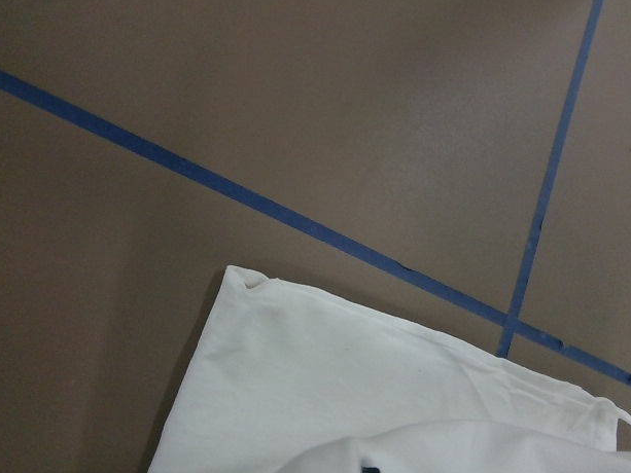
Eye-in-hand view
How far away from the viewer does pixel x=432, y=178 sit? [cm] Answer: Pixel x=432, y=178 sits about 34 centimeters away.
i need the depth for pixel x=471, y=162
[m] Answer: I'd say 0.36 meters.
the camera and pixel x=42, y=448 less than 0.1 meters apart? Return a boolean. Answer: False
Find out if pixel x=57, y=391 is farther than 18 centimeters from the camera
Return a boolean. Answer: True
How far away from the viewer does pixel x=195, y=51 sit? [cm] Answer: 30 centimeters from the camera.
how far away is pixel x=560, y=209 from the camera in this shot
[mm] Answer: Roughly 378 millimeters.
